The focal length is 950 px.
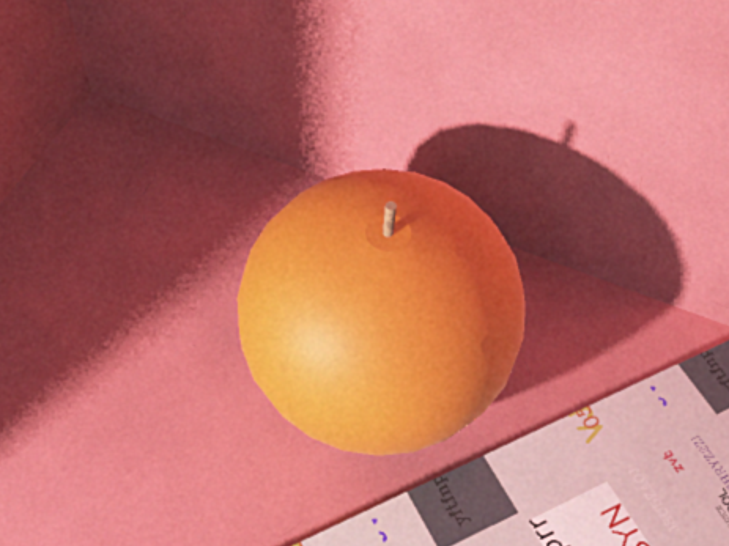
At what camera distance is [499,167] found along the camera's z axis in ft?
0.929

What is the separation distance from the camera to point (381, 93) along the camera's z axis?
0.280m

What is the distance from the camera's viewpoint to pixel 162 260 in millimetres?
301

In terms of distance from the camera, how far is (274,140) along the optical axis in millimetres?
318

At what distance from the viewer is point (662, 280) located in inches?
11.50

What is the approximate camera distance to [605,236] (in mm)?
287

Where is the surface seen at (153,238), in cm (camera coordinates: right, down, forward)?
(-6.8, -1.1, 30.6)

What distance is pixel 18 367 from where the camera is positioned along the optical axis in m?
0.278

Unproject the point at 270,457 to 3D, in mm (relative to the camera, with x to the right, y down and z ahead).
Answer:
(-27, 52, 265)

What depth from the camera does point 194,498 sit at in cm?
25.7

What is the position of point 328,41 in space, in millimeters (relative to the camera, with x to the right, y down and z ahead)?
(-10, -66, 273)

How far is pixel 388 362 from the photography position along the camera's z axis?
0.216 meters
